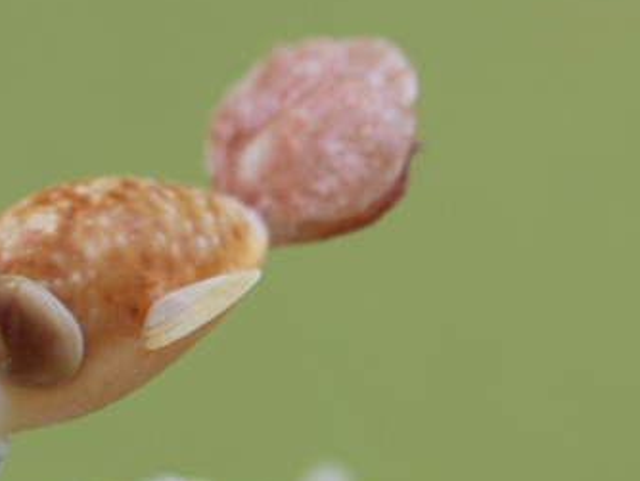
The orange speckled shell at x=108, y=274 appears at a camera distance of 6.2in.
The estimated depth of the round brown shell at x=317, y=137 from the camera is 7.0in.
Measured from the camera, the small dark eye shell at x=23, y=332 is 6.1in away.
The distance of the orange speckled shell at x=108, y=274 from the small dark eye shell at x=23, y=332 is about 0.3in.
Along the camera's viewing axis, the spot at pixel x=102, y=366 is 6.3in out.
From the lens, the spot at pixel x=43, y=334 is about 6.1in away.
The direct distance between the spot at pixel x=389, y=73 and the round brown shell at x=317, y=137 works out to 0.3in.
